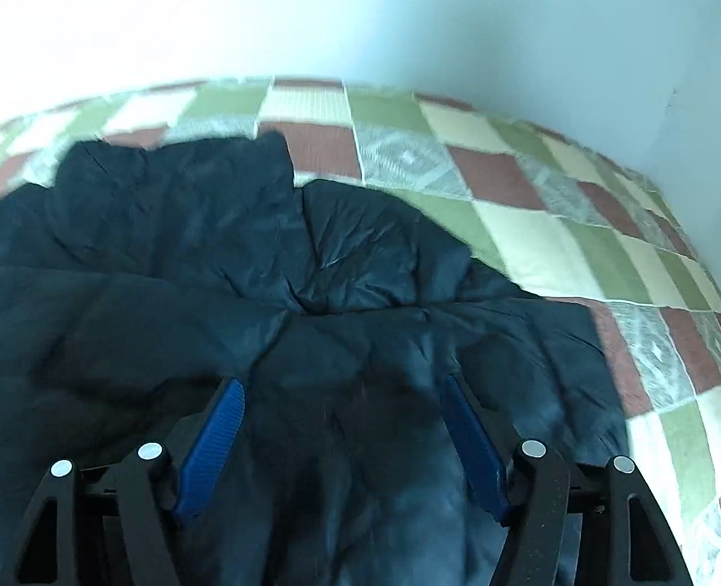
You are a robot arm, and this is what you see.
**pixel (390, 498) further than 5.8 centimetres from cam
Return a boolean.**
True

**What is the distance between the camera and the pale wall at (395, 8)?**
Along the camera's viewing axis, the pale wall at (395, 8) is 38.6 centimetres out.

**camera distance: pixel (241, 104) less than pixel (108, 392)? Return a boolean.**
False

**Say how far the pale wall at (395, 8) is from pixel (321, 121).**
Straight-line distance, the pale wall at (395, 8) to pixel (321, 121): 27.6 centimetres.

